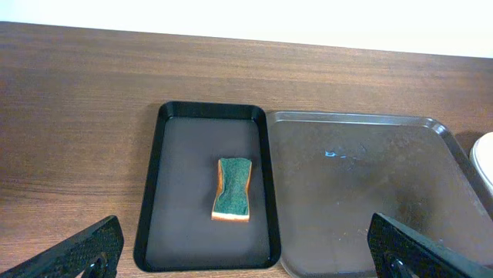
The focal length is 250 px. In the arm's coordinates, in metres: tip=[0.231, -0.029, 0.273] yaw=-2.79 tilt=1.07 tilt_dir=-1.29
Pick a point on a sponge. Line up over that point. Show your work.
Sponge: at (233, 189)
Spot straight below the gripper: below the picture
Gap right in the picture: about 0.012 m
Gap up in the picture: about 0.126 m
Picture right, in the arm's axes = (cos(yaw), sin(yaw)) = (cos(-2.79), sin(-2.79)) = (-0.939, -0.344)
Picture up, in the arm's axes = (-sin(yaw), cos(yaw)) = (0.344, -0.939)
Move = gap right * picture right + gap up * picture up = 0.012 * (-0.939, -0.344) + 0.126 * (0.344, -0.939) = (0.032, -0.122) m
New position = tip + move = (0.231, -0.029) + (0.032, -0.122) = (0.263, -0.151) m
Length of the move = sqrt(0.032^2 + (-0.122)^2) = 0.126 m
Already lined up (within 0.02 m)? 0.126 >= 0.02, so no
